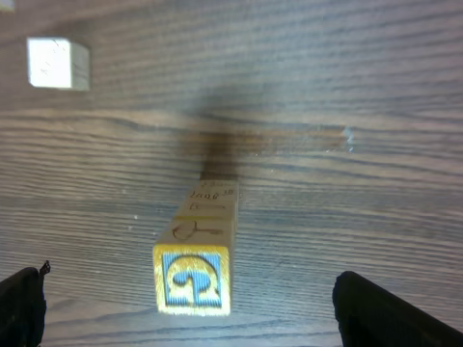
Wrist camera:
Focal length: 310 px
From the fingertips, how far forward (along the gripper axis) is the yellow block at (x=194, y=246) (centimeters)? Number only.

2.4

